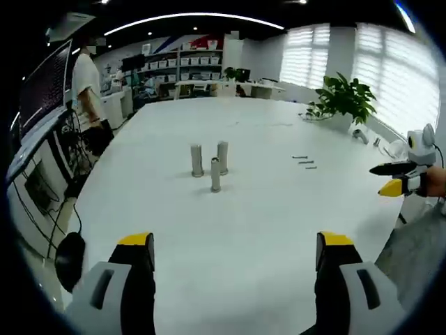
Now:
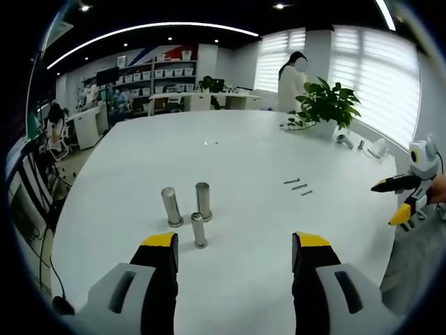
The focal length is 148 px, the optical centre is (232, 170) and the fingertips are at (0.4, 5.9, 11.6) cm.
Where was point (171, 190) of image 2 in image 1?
[198, 144]
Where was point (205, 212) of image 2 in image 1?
[223, 166]
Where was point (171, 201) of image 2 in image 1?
[197, 154]
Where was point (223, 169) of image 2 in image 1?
[241, 143]
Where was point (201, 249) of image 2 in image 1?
[215, 193]
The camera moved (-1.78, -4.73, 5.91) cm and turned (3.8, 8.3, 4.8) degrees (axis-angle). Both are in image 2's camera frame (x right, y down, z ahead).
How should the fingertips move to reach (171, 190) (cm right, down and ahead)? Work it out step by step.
In image 1: (198, 144)
Lens distortion: small
Corrected for the turn = (198, 144) rotated by (-3.8, -8.3, -4.8) degrees = (173, 157)
Shift in y = 157 - 190 = -33 px
Pixels from centre = 157 - 170 = -13 px
Depth = (focal length * move down - pixels from centre * move ahead) / shift = (148 * (-4.73) - (-13) * 5.91) / (-33) = (-700.04 - (-76.83)) / (-33) = -623.21 / (-33) = 18.9 cm
Right of the camera ~ -8.3 cm
Down from the camera ~ 2.8 cm
Offset = (right, down, depth) - fingertips = (-8.3, 2.8, 18.9) - (0.4, 5.9, 11.6) = (-8.7, -3.1, 7.3) cm
Is that point where the fingertips would close? no
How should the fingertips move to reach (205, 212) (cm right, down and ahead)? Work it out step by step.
In image 1: (223, 166)
Lens distortion: small
Corrected for the turn = (223, 166) rotated by (-3.8, -8.3, -4.8) degrees = (201, 178)
Shift in y = 178 - 212 = -34 px
Pixels from centre = 178 - 170 = 8 px
Depth = (focal length * move down - pixels from centre * move ahead) / shift = (148 * (-4.73) - 8 * 5.91) / (-34) = (-700.04 - 47.28) / (-34) = -747.32 / (-34) = 22.0 cm
Right of the camera ~ -4.1 cm
Down from the camera ~ 6.5 cm
Offset = (right, down, depth) - fingertips = (-4.1, 6.5, 22.0) - (0.4, 5.9, 11.6) = (-4.5, 0.6, 10.4) cm
Is that point where the fingertips would close? no
